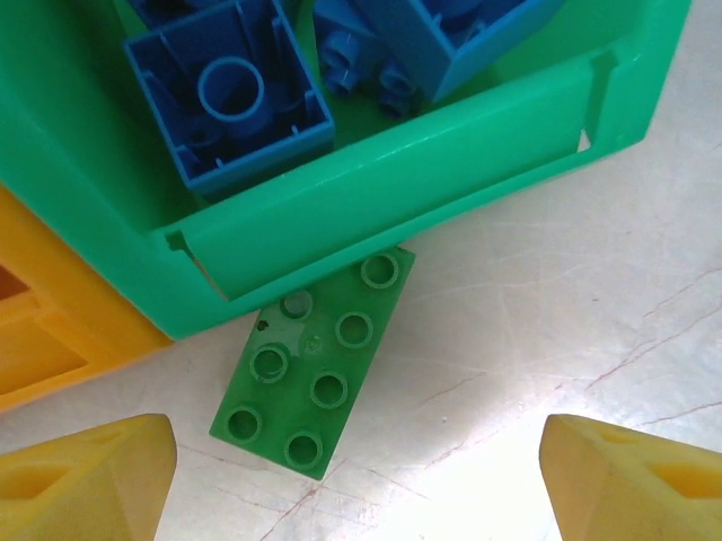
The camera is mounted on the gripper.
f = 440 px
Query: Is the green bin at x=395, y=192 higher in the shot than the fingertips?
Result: yes
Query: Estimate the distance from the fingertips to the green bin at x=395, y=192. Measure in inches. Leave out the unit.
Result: 2.1
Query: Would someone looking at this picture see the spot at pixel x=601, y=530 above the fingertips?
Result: no
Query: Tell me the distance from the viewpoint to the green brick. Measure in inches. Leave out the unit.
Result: 4.7
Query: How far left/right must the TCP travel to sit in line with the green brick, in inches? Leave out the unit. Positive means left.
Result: +0.4
